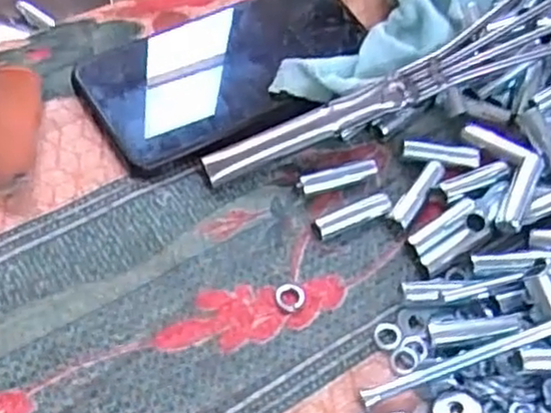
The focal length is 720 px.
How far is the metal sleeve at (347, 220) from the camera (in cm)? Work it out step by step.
Endpoints: (315, 232), (391, 201)
Real span ≈ 4.1 cm
Span in pixels = √((391 − 315)² + (232 − 201)²) = 82 px
Depth = focal length × real span ÷ span in pixels = 720 × 4.1 ÷ 82 = 36.0 cm
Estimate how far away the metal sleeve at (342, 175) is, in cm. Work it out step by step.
Endpoints: (298, 188), (378, 167)
Real span ≈ 4.3 cm
Span in pixels = √((378 − 298)² + (188 − 167)²) = 83 px
Depth = focal length × real span ÷ span in pixels = 720 × 4.3 ÷ 83 = 37.3 cm
